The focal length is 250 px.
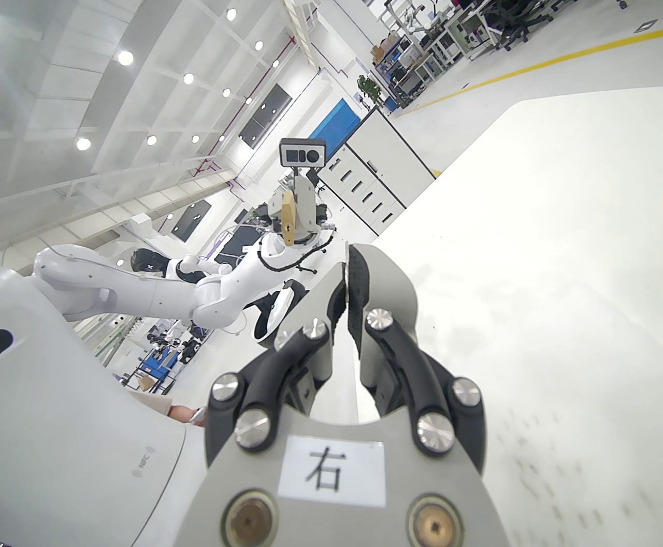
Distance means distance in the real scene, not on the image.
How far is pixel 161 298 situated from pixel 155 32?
423.2 cm

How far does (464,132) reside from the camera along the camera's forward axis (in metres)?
2.612

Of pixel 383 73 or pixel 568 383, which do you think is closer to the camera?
pixel 568 383

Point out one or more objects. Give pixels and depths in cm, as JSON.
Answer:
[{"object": "padlock", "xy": [289, 219], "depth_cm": 26.1}, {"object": "key", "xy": [346, 275], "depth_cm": 12.0}]

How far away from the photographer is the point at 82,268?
42.8cm

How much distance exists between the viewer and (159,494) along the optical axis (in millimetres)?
277

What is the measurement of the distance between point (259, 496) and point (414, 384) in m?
0.044

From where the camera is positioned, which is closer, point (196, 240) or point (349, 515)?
point (349, 515)

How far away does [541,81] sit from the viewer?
2025 millimetres

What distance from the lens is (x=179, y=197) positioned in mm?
5642

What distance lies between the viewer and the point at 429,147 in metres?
3.187

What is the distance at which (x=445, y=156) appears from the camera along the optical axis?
8.509ft

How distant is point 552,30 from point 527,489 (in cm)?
424.6

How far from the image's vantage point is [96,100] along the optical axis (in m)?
3.019

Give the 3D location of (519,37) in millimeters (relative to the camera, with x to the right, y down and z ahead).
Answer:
(2471, -3056, 3158)

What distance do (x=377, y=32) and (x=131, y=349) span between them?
8.059m

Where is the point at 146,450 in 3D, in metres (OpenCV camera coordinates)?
(-0.265, 0.262, 0.305)

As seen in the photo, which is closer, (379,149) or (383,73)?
(379,149)
